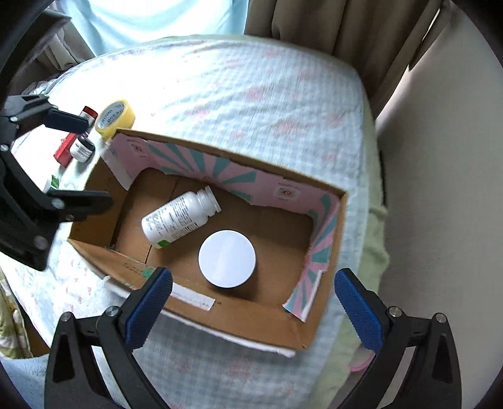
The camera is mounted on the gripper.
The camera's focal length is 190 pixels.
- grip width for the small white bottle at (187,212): 0.047 metres.
